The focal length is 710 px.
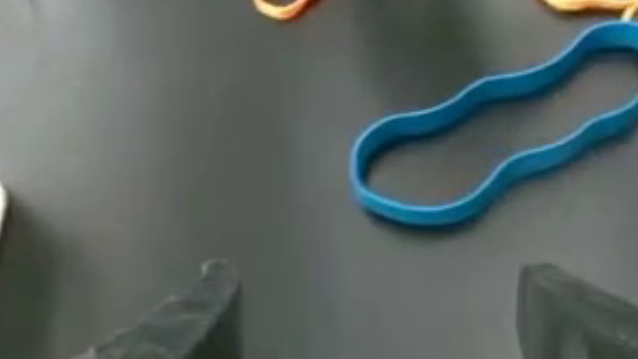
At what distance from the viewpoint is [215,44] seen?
39.5cm

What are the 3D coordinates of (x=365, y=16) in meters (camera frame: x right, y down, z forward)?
(0.025, -0.088, 0.380)

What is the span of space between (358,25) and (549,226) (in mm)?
151

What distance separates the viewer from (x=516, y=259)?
0.959ft

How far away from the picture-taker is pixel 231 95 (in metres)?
0.373

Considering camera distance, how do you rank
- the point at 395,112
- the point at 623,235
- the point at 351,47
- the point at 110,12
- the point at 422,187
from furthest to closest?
the point at 110,12
the point at 351,47
the point at 395,112
the point at 422,187
the point at 623,235

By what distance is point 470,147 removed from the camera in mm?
325

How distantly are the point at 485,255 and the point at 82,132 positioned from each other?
22.4cm

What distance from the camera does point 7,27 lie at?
444 mm

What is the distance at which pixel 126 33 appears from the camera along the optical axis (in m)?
0.416

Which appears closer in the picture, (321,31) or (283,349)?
(283,349)

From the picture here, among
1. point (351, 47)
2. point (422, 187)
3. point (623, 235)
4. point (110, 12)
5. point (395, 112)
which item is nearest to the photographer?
point (623, 235)

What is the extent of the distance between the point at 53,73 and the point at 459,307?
27.1 centimetres

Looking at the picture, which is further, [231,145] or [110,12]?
[110,12]

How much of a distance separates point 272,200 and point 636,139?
0.164m

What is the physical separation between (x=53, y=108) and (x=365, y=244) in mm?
202

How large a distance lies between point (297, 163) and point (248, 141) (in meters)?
0.030

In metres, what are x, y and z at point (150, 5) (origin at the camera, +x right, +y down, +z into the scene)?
(-0.101, -0.105, 0.424)

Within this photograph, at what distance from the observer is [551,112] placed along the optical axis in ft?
1.062

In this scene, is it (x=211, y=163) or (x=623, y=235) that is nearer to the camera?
(x=623, y=235)

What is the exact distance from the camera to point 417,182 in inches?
12.64

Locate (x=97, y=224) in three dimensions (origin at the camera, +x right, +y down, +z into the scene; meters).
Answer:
(-0.109, 0.022, 0.350)

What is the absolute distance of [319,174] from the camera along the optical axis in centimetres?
33.5
